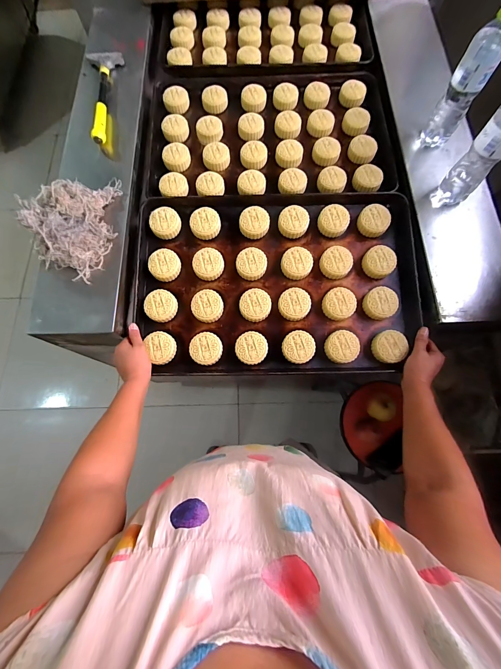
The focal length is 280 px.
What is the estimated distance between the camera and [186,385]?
141.8cm

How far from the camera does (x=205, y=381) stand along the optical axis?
1422 mm

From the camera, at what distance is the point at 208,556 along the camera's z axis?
230 mm

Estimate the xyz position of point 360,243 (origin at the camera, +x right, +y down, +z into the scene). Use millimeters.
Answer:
(248, -204, 640)

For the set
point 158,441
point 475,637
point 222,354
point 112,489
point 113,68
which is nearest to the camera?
point 475,637

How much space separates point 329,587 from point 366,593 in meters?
0.026

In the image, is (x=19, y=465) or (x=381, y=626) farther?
(x=19, y=465)

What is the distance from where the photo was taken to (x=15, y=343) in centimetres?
145.5

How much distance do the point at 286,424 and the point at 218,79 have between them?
126.8 cm

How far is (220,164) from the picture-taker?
707 mm

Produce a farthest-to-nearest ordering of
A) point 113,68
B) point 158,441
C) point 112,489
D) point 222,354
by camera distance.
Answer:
point 158,441 → point 113,68 → point 222,354 → point 112,489

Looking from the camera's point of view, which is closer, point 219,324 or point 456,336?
point 219,324

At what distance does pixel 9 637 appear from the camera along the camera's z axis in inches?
7.08

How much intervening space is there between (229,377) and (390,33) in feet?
4.400

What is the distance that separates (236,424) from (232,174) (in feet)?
3.470

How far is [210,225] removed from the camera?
24.57 inches

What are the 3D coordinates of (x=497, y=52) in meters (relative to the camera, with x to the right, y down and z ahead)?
(0.436, -0.497, 0.503)

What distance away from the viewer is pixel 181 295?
63.0 centimetres

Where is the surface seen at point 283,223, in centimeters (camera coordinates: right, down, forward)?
(7.3, -24.3, 62.4)

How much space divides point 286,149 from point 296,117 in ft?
0.346

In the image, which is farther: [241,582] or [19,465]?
[19,465]

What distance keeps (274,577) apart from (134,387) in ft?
1.215

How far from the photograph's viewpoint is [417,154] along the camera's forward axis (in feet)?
2.297
